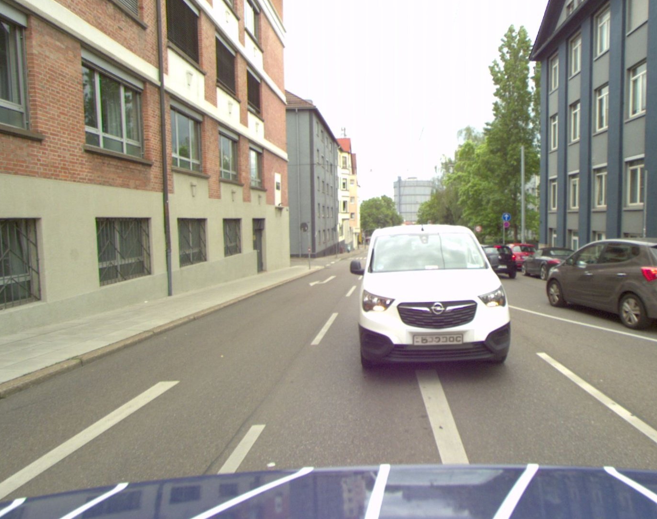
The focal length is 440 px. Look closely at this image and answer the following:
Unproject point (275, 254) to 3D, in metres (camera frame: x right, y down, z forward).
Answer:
(-2.81, -0.30, 26.00)

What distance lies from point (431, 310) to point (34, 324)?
25.2 ft

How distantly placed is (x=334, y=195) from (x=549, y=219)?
31.3 meters

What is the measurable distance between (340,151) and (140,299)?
2094 inches

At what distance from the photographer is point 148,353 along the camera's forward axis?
7804 mm

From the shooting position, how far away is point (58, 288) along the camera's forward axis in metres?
9.44

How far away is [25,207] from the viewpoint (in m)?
8.66

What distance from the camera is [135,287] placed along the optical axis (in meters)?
12.0

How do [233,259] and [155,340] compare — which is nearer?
[155,340]

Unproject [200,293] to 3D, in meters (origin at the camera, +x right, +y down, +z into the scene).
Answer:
(-4.11, 1.12, 15.31)

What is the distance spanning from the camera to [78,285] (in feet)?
32.7

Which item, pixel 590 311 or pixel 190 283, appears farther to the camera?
pixel 190 283

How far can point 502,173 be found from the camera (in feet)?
123

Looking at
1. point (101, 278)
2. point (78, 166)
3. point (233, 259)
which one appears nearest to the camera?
point (78, 166)

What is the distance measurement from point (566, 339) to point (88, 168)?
10.3 m

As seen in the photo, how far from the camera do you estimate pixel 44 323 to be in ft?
29.8

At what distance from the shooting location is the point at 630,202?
685 inches

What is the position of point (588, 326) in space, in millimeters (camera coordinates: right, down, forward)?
(5003, 1277, 7788)

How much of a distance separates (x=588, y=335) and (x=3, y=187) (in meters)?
10.3

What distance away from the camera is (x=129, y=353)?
7.72 m

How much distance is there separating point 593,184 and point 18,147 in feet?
73.3

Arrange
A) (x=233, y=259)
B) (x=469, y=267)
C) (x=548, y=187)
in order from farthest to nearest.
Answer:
1. (x=548, y=187)
2. (x=233, y=259)
3. (x=469, y=267)

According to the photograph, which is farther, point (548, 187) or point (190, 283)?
point (548, 187)
